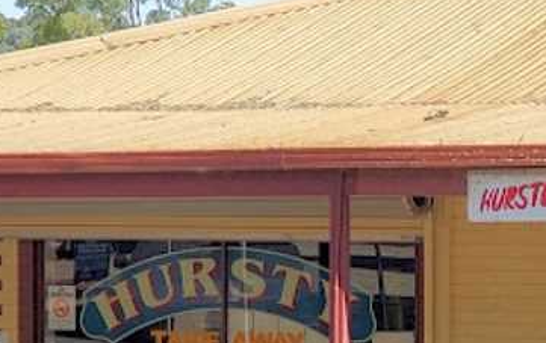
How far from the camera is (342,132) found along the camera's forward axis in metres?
12.4

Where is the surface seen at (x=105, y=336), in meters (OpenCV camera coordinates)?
(-1.09, 1.07, 15.48)

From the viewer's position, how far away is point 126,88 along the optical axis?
15.3 meters

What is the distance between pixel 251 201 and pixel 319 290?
0.84 metres

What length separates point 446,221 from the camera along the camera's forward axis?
14.5 metres

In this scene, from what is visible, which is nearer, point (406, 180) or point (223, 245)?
point (406, 180)

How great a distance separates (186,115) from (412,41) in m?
1.97

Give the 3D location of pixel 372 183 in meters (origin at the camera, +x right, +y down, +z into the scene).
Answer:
(0.51, 0.06, 12.09)

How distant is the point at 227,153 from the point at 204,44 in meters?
4.35

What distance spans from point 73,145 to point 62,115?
1.78 metres

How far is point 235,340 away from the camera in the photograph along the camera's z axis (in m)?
15.2

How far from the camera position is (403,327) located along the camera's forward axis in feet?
48.3

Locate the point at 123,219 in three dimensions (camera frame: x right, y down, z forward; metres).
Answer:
(-0.95, 0.31, 15.22)

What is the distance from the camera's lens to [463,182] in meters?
11.8

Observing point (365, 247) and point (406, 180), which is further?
point (365, 247)

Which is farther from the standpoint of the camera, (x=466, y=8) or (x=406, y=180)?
(x=466, y=8)

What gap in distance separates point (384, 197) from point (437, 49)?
2642mm

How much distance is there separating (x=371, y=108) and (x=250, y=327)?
2.19 metres

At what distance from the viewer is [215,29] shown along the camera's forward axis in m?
16.7

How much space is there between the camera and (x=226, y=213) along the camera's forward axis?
48.5 ft

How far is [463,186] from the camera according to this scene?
1180 cm
